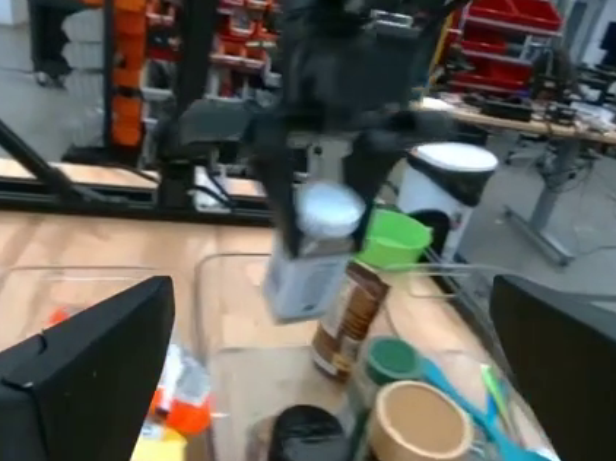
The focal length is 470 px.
L/R of the green-lidded jar at 391,362 w.r.t. gripper = Right.
the green-lidded jar at 391,362 depth from viewpoint = 13.2 inches.
Gripper-view vertical move to the green-lidded jar at 391,362 = Down.
forward gap from the fingertips along the approach axis to the white cap at 330,204 = 7.4 inches.
